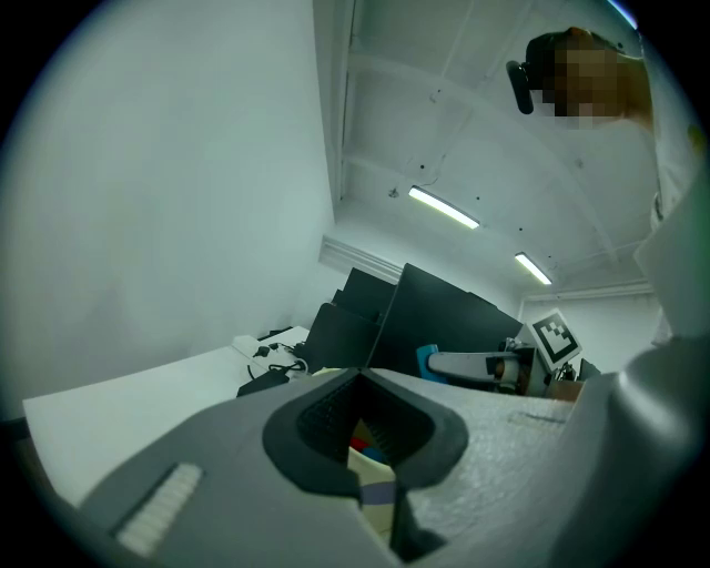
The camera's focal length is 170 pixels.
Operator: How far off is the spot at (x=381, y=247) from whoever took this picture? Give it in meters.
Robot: It's roughly 3.233 meters from the lens.
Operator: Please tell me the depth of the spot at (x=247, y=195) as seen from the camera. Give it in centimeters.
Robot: Depth: 94.5 centimeters.
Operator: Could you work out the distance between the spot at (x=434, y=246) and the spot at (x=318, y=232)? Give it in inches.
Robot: Around 93.0 inches.
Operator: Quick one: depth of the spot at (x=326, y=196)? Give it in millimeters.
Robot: Its depth is about 2322 millimeters.
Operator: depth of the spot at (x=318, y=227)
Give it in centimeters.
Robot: It's about 256.6 centimeters away.
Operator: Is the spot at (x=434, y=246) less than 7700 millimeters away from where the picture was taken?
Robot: Yes.
